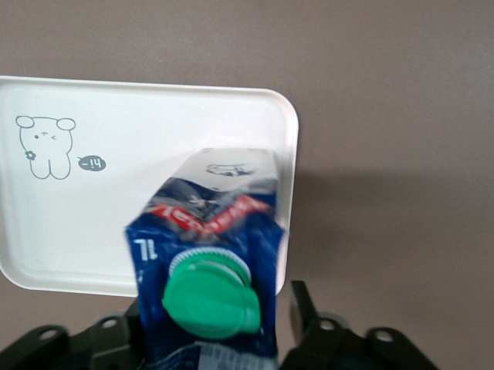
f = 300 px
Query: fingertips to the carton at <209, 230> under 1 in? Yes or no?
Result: no
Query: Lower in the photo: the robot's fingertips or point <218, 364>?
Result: point <218, 364>
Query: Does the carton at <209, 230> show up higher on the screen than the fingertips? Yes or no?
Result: yes
